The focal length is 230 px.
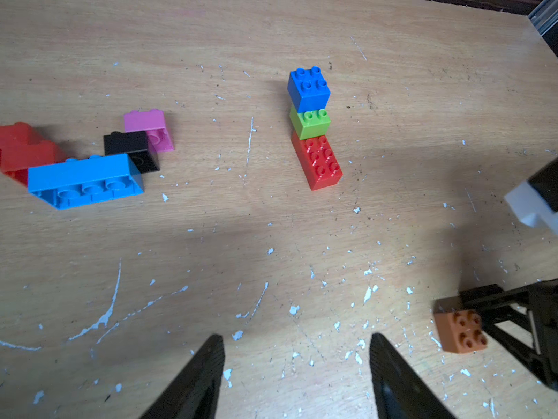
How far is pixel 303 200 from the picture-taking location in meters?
0.243

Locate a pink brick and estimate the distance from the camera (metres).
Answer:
(146, 125), 0.209 metres

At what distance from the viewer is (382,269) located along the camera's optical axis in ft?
0.755

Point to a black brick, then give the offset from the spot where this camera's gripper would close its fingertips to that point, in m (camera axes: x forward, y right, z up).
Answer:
(130, 149), offset (0.103, -0.125, 0.097)

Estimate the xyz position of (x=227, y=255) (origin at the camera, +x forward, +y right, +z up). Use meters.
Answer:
(0.211, -0.045, -0.038)

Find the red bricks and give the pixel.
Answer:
(9, 149)

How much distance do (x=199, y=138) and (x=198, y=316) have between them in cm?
16.0

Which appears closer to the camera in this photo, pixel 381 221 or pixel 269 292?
pixel 269 292

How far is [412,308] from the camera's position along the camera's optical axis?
22.1 cm

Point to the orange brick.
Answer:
(459, 332)

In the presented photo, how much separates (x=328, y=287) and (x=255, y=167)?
0.133 metres

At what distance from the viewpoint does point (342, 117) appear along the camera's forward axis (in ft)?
0.959

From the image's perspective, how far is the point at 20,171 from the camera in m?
0.189

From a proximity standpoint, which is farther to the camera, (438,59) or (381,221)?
(438,59)

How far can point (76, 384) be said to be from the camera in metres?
0.166

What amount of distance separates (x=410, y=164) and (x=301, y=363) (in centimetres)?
24.3

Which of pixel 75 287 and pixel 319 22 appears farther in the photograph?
pixel 319 22

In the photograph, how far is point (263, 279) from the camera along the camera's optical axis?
0.209 meters

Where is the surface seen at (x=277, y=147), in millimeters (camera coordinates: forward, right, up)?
(260, 0, 64)

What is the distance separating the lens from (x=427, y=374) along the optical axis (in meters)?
0.202

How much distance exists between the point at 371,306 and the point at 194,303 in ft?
0.515
